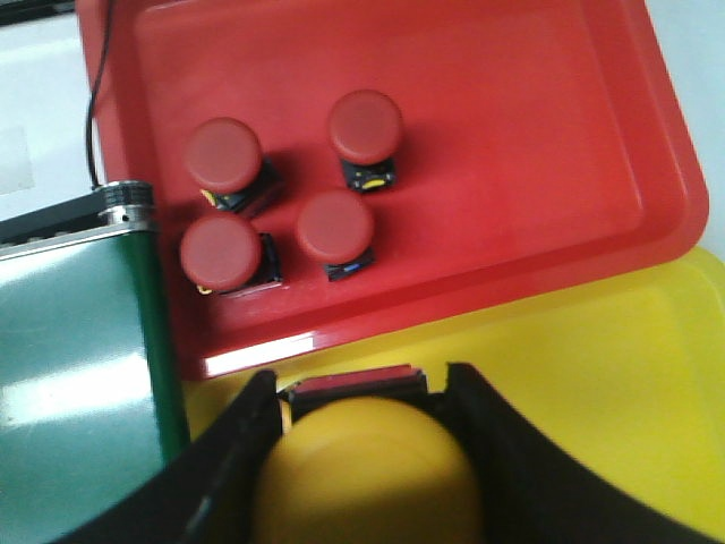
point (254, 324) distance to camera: 33.5 cm
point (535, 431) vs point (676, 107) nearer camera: point (535, 431)
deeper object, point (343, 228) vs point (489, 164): point (489, 164)
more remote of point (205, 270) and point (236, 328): point (236, 328)
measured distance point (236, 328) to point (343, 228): 10.9 cm
